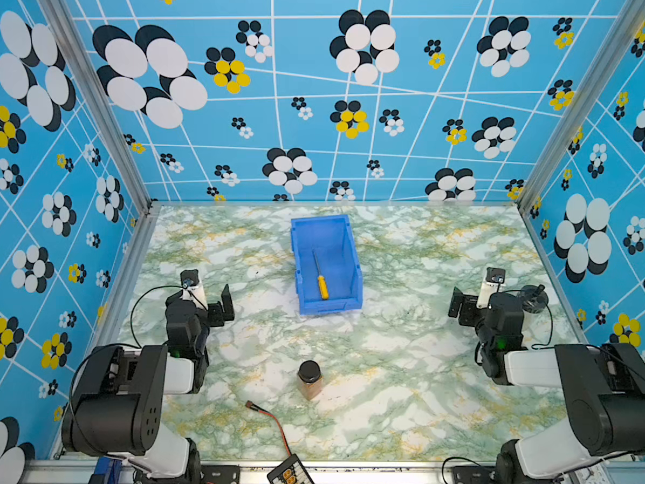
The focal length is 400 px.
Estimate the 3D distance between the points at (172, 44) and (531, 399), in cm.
111.0
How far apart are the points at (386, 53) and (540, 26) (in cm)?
33.1
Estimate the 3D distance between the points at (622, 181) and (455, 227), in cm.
40.4
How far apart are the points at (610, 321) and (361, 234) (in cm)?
62.5
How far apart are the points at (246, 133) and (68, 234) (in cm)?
50.1
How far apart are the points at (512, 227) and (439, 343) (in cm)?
46.0
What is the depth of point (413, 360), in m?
0.912
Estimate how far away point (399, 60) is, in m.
0.928
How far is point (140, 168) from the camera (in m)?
1.163
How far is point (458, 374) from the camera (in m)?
0.889
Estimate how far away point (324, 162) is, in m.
1.163
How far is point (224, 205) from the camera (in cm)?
123.2
